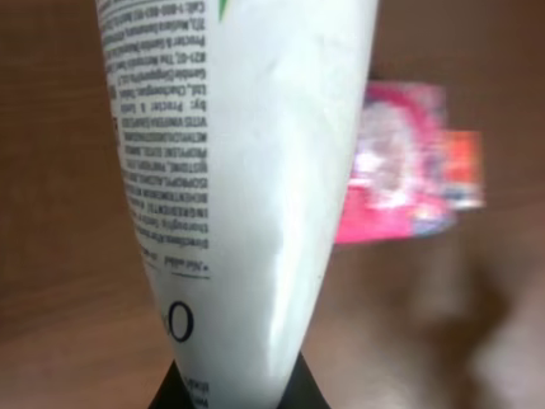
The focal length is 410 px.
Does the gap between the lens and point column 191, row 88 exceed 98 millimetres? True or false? False
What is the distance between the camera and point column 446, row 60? 447 millimetres
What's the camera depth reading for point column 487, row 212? 449 millimetres
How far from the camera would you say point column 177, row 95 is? 63 millimetres
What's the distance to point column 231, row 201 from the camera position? 65 millimetres
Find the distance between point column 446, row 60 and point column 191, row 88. 453 millimetres
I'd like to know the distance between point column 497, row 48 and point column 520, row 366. 341 millimetres
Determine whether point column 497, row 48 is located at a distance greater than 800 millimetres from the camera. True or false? False
